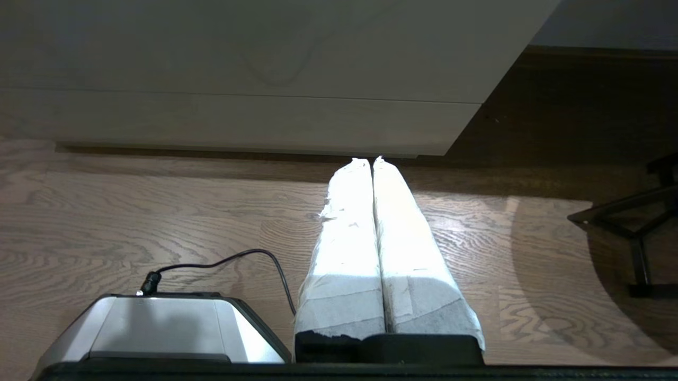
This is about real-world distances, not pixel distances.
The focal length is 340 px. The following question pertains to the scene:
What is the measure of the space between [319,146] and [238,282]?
0.395 metres

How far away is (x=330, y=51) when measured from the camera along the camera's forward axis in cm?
51.4

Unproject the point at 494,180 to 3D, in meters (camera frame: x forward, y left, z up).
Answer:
(0.908, -0.408, 0.029)

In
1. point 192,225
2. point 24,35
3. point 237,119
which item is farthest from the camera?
point 192,225

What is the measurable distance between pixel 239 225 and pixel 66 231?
1.518 feet

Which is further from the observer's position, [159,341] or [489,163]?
[489,163]

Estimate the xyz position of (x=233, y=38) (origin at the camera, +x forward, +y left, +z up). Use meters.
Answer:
(0.496, 0.156, 0.222)

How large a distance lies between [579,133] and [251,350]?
985 millimetres

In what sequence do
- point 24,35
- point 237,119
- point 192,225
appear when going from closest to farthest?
point 24,35 < point 237,119 < point 192,225

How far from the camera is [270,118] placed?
2.348ft

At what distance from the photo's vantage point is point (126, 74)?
0.591 meters

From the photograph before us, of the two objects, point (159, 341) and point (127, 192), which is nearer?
point (159, 341)

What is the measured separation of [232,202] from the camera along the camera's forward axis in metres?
0.912

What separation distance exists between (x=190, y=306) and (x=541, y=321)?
30.90 inches

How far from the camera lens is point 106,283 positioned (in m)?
0.858

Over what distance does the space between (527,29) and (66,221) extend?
1.119m

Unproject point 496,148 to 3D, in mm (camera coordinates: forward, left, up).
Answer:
(933, -423, 116)

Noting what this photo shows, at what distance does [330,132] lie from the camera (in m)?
0.755

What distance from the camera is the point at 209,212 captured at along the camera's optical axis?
90.5 cm

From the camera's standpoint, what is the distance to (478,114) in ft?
3.161

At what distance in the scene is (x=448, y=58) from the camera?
0.515m

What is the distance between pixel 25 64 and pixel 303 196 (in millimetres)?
596

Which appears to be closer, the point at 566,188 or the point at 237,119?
the point at 237,119
